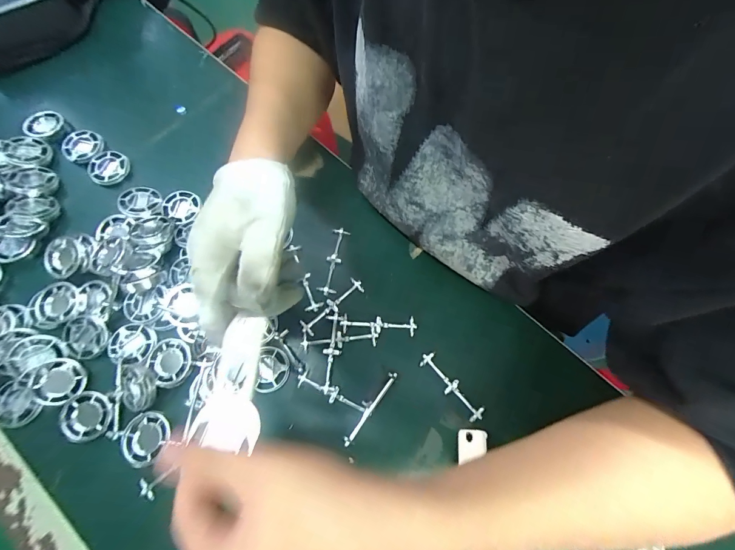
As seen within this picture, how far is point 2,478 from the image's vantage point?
0.970 ft

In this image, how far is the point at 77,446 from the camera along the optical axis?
299 millimetres

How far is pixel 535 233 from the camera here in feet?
0.811

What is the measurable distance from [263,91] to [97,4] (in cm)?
34.8

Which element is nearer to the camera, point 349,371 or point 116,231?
point 349,371

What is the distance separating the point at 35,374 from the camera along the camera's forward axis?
0.299m

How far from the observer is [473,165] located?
0.255 m

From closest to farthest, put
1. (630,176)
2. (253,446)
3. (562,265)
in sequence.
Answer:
1. (630,176)
2. (253,446)
3. (562,265)

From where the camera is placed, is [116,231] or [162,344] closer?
[162,344]

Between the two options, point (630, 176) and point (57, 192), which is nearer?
point (630, 176)

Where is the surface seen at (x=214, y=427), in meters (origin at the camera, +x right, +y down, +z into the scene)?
(-0.088, 0.088, 0.204)

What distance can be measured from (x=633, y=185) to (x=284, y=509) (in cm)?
23.4

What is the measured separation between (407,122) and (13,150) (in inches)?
16.47

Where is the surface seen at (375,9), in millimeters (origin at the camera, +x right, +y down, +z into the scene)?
(5, -164, 219)

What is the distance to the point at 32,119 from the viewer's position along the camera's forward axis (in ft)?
1.297

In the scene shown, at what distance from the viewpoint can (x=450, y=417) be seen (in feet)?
1.032

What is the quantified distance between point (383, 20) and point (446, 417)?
0.306 meters

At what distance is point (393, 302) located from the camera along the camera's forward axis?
0.384m

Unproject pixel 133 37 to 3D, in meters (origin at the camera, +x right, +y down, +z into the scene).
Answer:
(-0.334, -0.339, 0.505)

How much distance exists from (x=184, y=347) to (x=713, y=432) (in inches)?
14.39

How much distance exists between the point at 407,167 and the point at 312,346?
0.591 ft

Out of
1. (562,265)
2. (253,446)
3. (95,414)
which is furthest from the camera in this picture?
(95,414)

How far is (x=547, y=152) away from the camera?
19.8 centimetres
